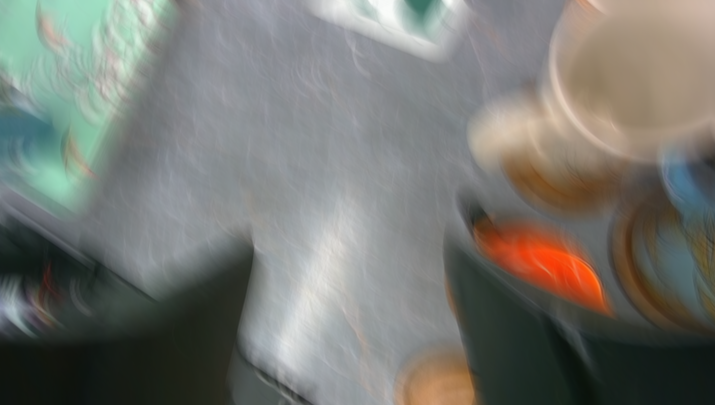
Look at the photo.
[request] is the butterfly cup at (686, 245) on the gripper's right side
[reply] Yes
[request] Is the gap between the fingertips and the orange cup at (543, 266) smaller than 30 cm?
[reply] Yes
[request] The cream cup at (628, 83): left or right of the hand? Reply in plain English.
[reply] Relative to my fingers, the cream cup at (628, 83) is on my right.
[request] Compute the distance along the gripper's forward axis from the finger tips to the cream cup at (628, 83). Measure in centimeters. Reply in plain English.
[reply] For the fingertips to be even with the cream cup at (628, 83), the arm must advance 15.1 cm.
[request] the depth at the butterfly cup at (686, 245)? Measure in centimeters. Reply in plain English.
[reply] The butterfly cup at (686, 245) sits 22.1 cm from the camera.
